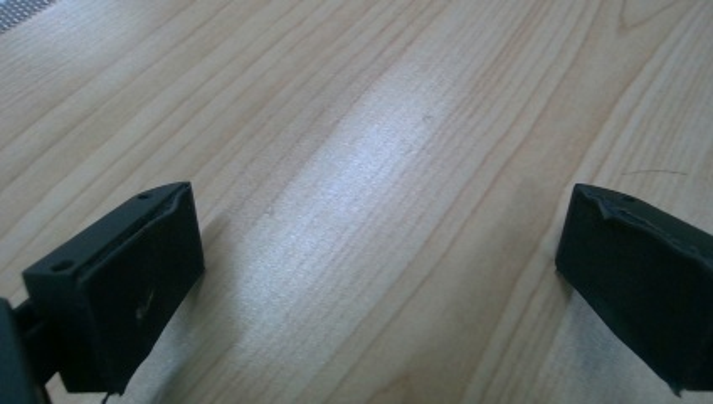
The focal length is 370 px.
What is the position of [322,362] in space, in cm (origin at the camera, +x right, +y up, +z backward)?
(-0.8, -3.9, -8.8)

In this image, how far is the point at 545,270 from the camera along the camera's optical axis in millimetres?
97

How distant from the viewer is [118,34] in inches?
4.98

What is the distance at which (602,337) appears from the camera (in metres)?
0.09

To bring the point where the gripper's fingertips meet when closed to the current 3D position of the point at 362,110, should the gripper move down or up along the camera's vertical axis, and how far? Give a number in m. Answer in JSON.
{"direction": "up", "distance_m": 0.031}

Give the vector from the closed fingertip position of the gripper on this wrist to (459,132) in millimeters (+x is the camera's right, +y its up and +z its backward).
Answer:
(22, 24, -2)

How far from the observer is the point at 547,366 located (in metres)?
0.09

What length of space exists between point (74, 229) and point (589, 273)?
0.425 feet

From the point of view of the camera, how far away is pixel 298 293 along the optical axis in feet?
0.31

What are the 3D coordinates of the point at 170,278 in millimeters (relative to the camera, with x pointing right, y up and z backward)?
(-37, -15, -73)

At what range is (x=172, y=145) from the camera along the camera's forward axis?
11.0 centimetres

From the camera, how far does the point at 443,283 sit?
9.6 centimetres

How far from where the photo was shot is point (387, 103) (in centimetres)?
11.7

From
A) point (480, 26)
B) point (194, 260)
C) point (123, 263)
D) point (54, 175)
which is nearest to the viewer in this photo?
point (123, 263)

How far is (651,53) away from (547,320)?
10.6 centimetres

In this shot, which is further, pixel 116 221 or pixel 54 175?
pixel 54 175

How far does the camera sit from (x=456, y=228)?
10.2 cm

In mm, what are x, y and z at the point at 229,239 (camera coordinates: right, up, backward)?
(-35, -10, -99)

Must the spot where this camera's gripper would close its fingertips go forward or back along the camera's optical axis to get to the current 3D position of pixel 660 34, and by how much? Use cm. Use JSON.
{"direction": "forward", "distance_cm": 1.9}

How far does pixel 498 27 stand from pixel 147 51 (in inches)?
4.86

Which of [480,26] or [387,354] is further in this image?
[480,26]

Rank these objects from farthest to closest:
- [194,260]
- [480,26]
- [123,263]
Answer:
[480,26] → [194,260] → [123,263]

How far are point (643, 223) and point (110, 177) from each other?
0.13 metres

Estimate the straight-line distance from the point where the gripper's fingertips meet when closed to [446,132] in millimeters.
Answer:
30

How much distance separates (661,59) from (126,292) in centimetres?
17.2

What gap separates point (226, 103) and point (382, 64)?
5.3cm
